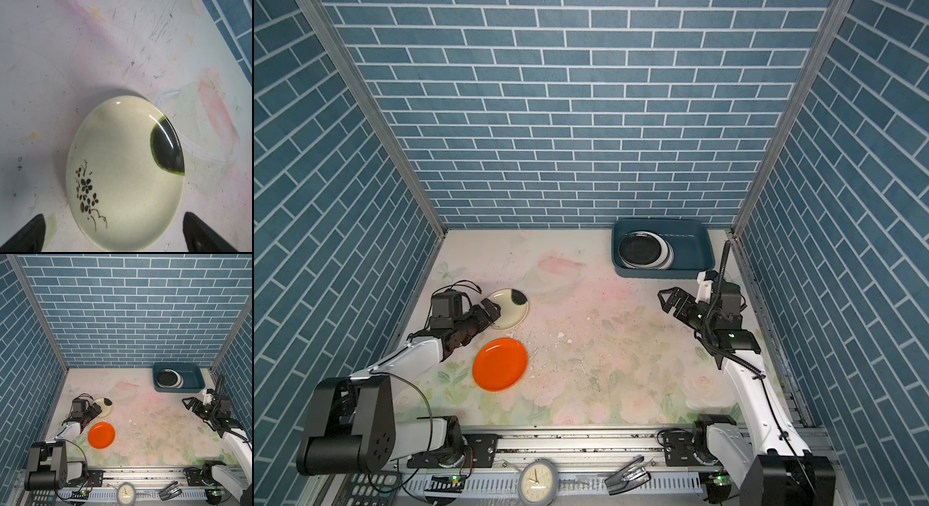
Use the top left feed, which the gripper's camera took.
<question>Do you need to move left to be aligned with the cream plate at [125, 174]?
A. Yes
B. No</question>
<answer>B</answer>
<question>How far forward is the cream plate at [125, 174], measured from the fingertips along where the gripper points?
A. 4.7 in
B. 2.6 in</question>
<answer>B</answer>
